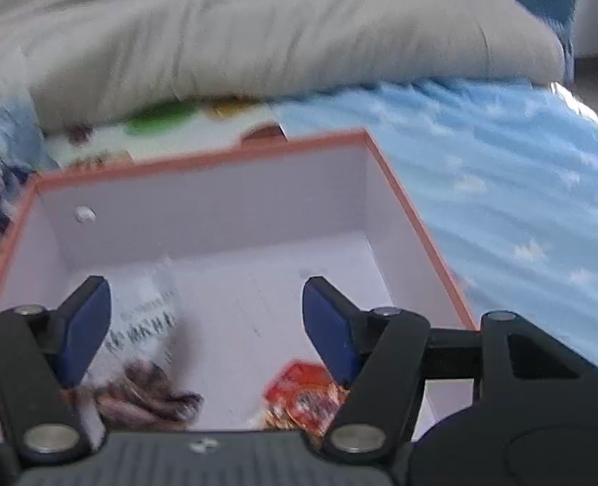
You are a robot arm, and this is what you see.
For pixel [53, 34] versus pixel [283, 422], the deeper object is pixel [53, 34].
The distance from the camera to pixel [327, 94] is 721 mm.
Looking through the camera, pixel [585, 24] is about 1758 mm away.
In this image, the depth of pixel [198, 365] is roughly 412 mm.
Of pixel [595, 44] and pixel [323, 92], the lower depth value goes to pixel [323, 92].
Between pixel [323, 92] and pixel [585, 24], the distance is 1668 mm.
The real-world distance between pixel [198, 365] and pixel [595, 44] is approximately 2146 mm.
